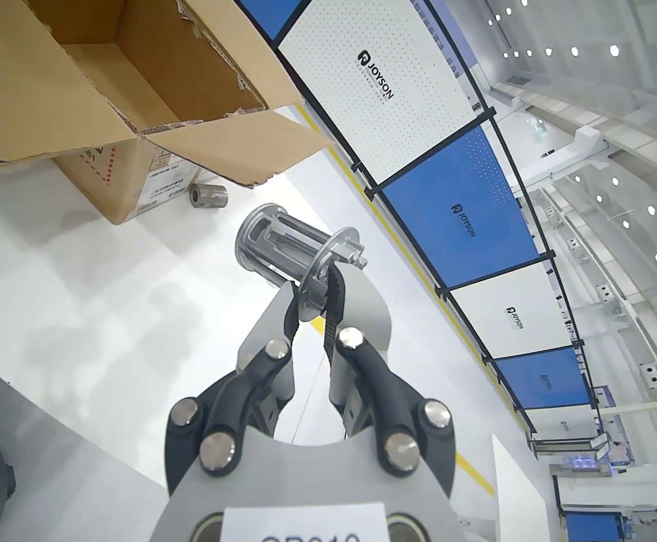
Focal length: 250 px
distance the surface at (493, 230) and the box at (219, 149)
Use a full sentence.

In the real scene, the surface at (493, 230) and the box at (219, 149) are separated by 2.74 m, point to point.

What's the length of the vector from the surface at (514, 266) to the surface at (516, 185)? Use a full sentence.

The direct distance between the surface at (514, 266) and the surface at (516, 185) works out to 0.87 m.

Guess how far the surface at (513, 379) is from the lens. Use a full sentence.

From the viewpoint of this photo, the surface at (513, 379) is 3.44 m away.

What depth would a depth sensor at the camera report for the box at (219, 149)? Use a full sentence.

The depth of the box at (219, 149) is 0.25 m.

